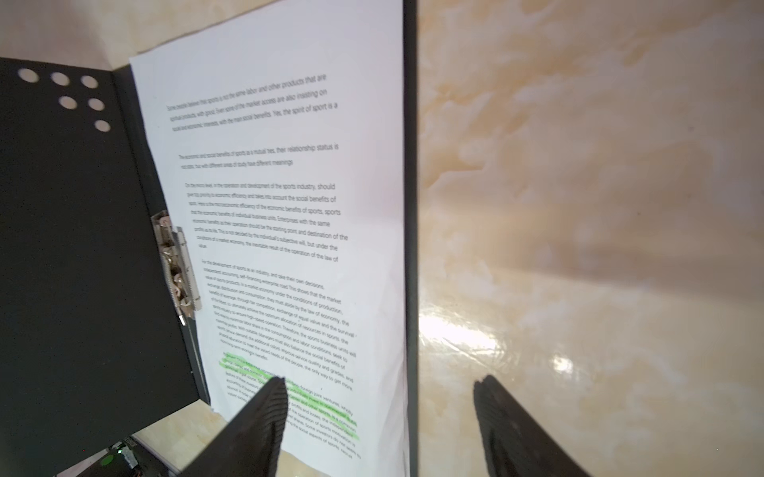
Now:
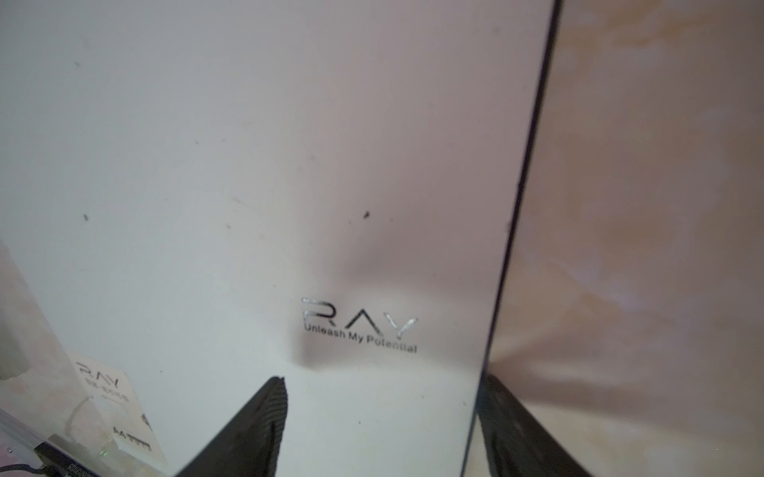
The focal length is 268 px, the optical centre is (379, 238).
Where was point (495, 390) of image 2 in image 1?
on the gripper
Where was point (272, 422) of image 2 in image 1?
on the gripper
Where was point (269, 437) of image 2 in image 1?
on the gripper
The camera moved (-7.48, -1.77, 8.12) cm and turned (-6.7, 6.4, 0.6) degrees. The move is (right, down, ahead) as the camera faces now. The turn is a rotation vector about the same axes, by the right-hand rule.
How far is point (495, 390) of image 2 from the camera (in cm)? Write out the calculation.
In image 1: it moves with the camera, so can't triangulate
Depth ≈ 8.2 cm
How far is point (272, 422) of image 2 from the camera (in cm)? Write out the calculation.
In image 1: it moves with the camera, so can't triangulate
Depth ≈ 8.3 cm
